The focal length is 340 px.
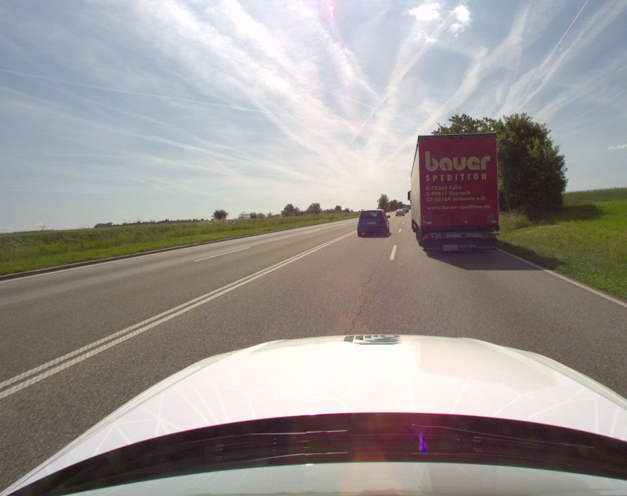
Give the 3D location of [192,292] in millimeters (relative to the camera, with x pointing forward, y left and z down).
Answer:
(7369, 2299, 825)

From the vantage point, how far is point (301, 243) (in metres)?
16.7

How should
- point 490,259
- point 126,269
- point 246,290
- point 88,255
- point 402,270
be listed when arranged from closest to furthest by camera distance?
point 246,290
point 402,270
point 490,259
point 126,269
point 88,255

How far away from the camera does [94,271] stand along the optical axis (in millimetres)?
10901

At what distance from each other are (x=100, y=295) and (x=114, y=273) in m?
3.11

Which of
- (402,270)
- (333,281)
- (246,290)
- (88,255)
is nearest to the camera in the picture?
(246,290)

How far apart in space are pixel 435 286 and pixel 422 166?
5.22 meters

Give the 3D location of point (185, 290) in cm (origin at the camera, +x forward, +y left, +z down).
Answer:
(768, 253, 81)

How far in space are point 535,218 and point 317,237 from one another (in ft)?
41.1

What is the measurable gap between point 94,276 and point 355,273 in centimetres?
687

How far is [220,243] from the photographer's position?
1877cm

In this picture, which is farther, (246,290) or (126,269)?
(126,269)

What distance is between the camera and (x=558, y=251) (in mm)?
9392

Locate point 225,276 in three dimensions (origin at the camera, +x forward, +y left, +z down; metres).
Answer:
(9.03, 2.07, 0.64)

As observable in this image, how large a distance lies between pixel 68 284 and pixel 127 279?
1.17 meters

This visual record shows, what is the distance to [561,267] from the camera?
7213 millimetres

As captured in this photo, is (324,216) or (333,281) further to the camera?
(324,216)

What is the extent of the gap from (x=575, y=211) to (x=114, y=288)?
2030cm

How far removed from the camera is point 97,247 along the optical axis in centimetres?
1541

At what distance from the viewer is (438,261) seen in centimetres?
948

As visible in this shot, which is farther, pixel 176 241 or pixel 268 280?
pixel 176 241

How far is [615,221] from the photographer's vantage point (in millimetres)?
12956

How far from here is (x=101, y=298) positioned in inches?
288
